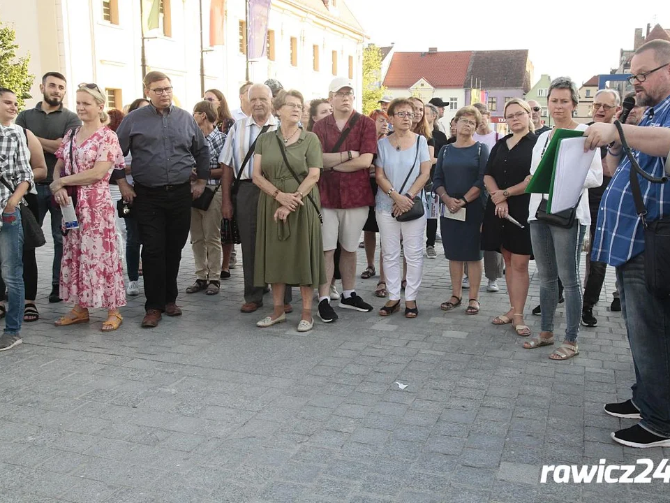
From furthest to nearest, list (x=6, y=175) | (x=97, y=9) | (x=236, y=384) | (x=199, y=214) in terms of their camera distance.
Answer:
1. (x=97, y=9)
2. (x=199, y=214)
3. (x=6, y=175)
4. (x=236, y=384)

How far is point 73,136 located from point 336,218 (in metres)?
2.51

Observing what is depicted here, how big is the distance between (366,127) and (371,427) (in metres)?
3.34

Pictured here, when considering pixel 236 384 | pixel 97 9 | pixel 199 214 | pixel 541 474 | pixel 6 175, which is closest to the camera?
pixel 541 474

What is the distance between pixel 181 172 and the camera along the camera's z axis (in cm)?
655

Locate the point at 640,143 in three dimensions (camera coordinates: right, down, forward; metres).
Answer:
(1.54, -0.54, 3.42)

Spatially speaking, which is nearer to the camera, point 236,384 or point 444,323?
point 236,384

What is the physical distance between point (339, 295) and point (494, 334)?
7.01 ft

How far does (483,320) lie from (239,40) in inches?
1231

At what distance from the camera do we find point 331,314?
6455 mm

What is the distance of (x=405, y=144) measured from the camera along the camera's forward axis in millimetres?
6691

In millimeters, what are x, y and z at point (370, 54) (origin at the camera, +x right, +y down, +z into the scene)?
(3142, -17158, 59512)

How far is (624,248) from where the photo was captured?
379cm

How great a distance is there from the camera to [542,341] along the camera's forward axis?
5639 mm

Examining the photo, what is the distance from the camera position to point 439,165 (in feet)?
23.0

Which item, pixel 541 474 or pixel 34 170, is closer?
pixel 541 474

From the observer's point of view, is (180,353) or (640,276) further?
(180,353)

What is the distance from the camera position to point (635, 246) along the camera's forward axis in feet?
12.4

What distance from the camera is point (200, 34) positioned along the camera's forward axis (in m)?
30.0

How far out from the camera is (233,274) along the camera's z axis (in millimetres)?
8738

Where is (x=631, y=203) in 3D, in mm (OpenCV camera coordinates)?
(1645, -266, 3756)

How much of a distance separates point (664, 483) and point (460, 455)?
101 cm

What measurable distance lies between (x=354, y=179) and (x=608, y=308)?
3.01 metres
